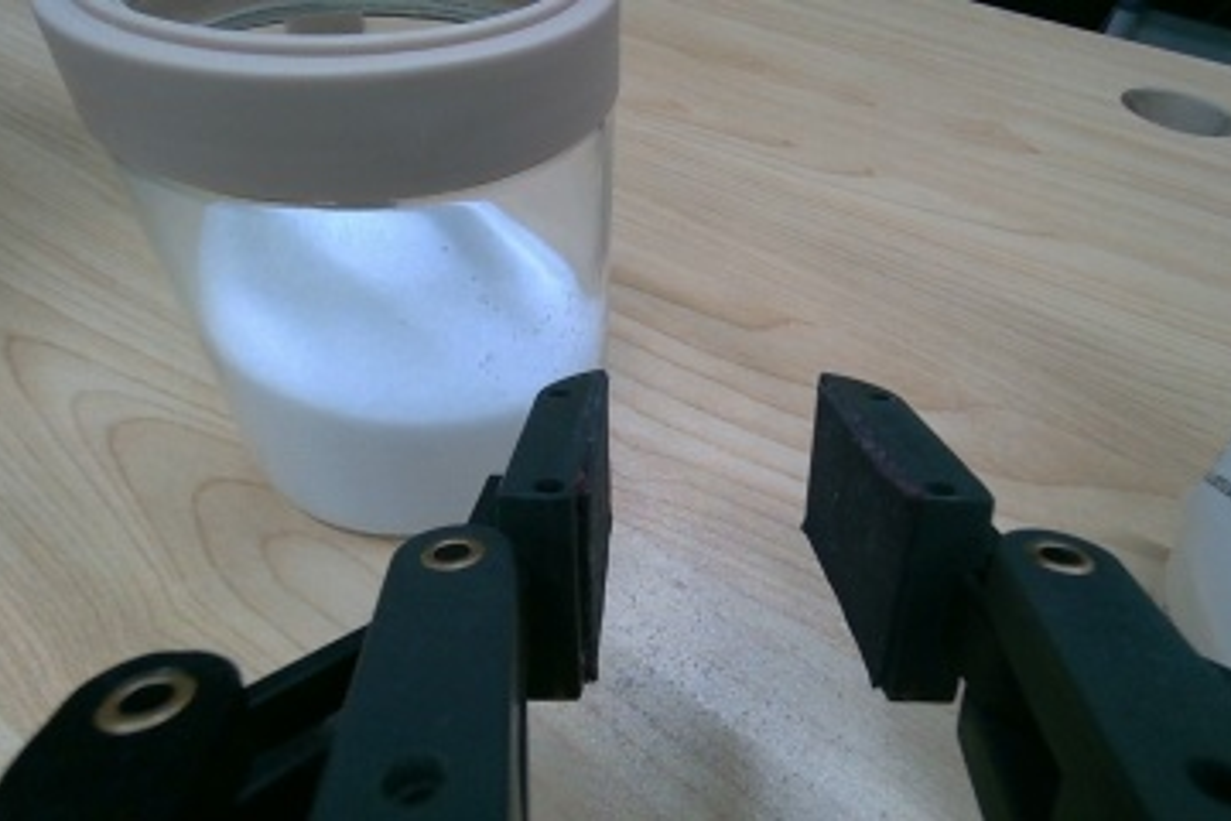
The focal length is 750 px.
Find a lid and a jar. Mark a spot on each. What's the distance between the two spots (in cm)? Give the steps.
Lid: pixel (329, 111), depth ≈ 8.5 cm
Jar: pixel (357, 145), depth ≈ 8.8 cm
Difference across the image ≈ 0.3 cm
Depth difference = 8.8 - 8.5 = 0.3 cm
Total distance = √(difference across the image² + depth difference²) = √(0.3² + 0.3²) = 0.4 cm
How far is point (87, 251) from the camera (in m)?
0.206
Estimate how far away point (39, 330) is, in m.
0.183
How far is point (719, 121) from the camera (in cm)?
29.0
